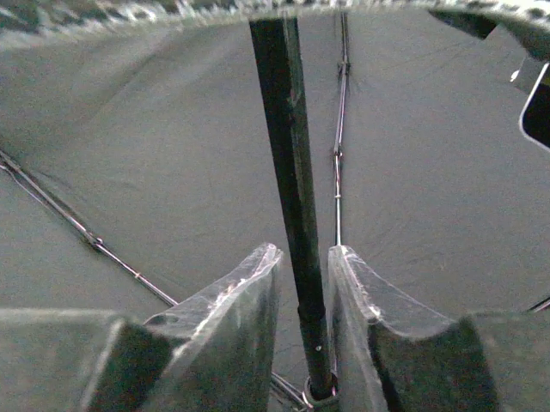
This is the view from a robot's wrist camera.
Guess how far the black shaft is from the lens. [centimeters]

7.9 cm

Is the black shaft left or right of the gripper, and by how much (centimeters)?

left: 0.2 cm

